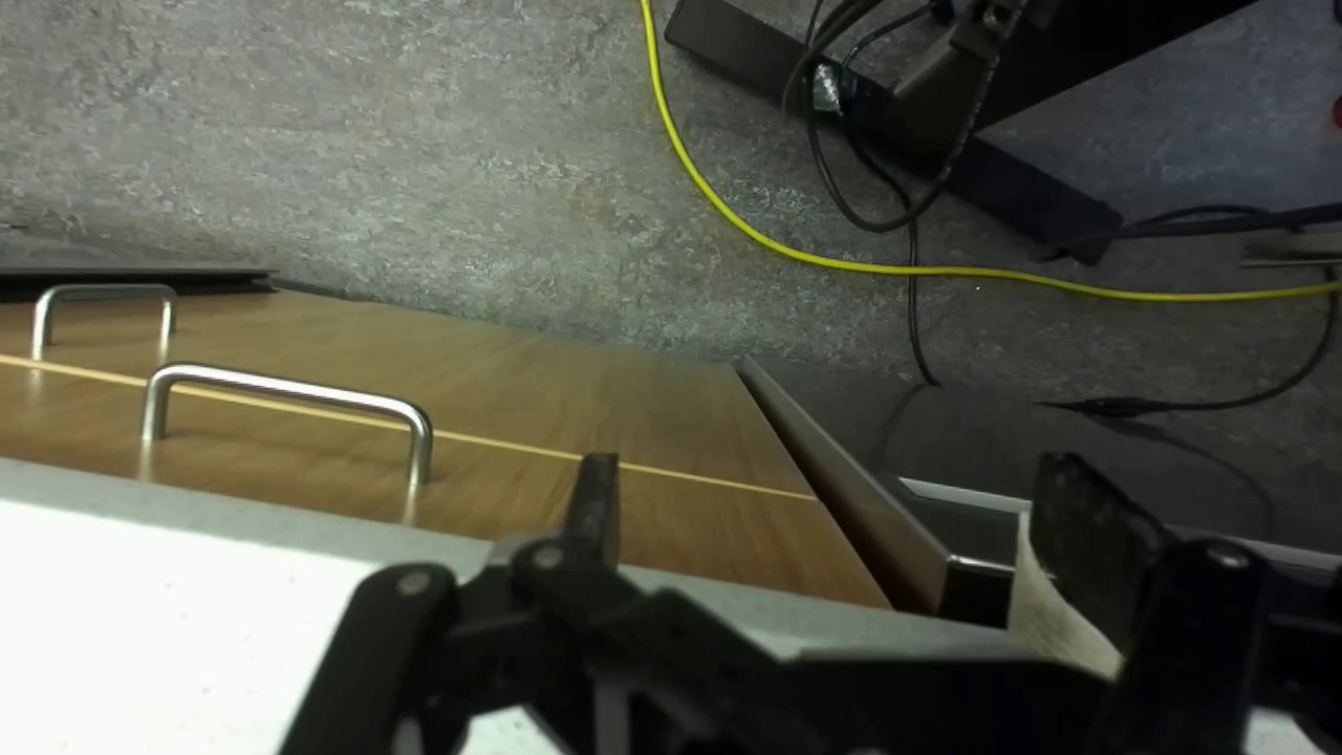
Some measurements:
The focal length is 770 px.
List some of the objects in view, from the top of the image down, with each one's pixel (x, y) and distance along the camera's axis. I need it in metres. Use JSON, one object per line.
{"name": "black metal stand", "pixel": [1061, 44], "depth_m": 0.508}
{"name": "wooden cabinet drawer", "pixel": [472, 379], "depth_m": 0.519}
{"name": "black cable", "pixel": [1118, 407], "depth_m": 1.001}
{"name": "wooden cabinet drawer", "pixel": [215, 441], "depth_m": 0.297}

